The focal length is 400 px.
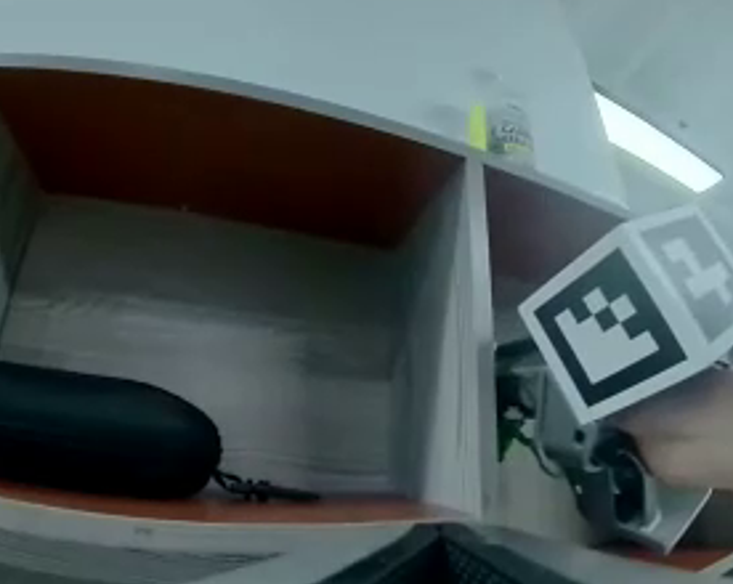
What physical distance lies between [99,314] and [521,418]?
294 mm

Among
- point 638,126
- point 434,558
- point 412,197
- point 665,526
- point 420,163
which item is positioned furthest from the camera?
point 638,126

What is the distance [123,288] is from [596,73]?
228.1 centimetres

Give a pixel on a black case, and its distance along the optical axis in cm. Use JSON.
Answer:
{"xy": [73, 434], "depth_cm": 16.2}

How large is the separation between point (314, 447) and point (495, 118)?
1.098ft

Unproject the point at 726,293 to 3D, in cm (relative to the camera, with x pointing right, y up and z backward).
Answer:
(14.9, 0.3, -12.9)

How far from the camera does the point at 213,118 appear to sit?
22.4cm

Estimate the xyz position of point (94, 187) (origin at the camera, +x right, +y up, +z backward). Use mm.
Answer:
(-209, 83, -284)

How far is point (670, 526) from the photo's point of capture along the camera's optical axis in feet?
0.51

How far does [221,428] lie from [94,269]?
0.500 ft

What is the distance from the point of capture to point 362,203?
11.41 inches

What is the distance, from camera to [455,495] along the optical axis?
0.18m

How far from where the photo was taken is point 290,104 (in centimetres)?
21.6

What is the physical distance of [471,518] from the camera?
161mm

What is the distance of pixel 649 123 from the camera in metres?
1.48

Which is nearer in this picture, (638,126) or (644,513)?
(644,513)

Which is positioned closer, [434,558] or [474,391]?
[434,558]

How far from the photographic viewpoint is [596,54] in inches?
64.79
